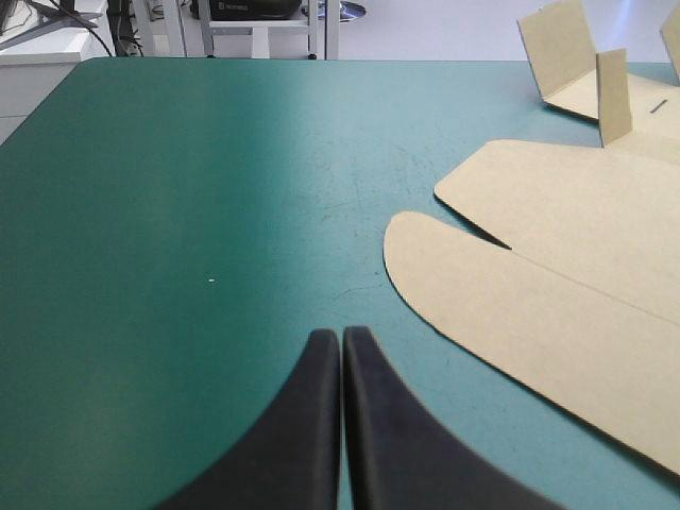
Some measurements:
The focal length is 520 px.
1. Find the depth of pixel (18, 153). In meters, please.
0.499m
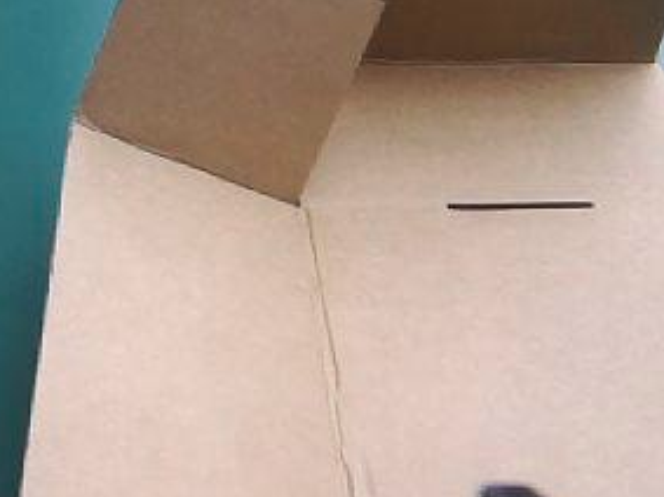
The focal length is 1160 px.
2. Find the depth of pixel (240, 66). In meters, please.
0.438m
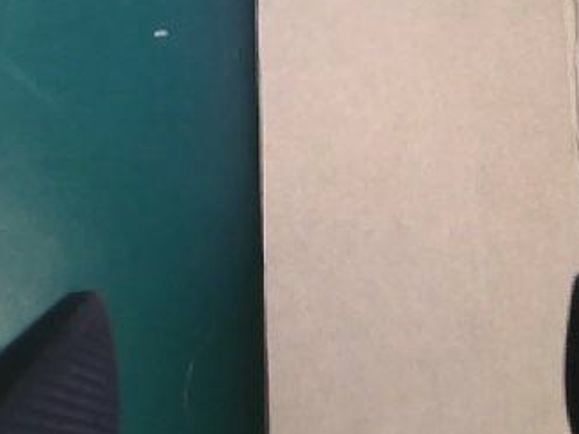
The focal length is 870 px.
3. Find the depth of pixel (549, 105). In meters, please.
0.263m
